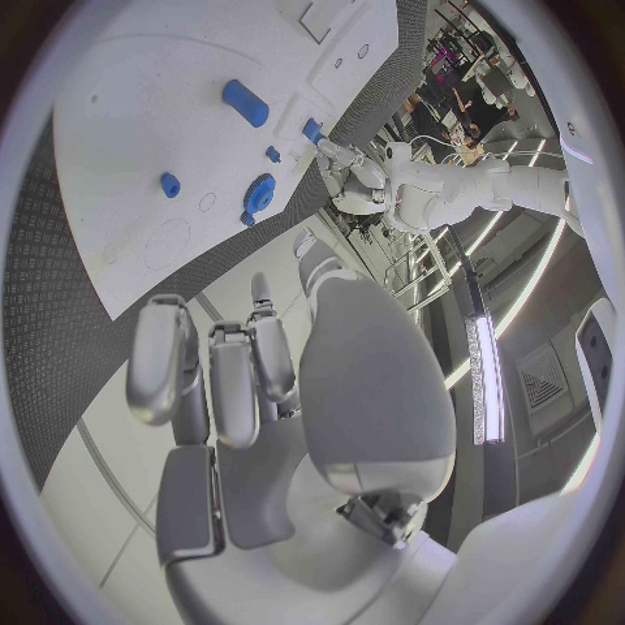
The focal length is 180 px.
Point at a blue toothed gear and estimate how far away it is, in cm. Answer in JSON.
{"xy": [259, 195], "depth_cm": 24.9}
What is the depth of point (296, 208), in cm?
51.8
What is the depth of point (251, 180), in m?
0.226
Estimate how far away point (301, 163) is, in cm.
30.3
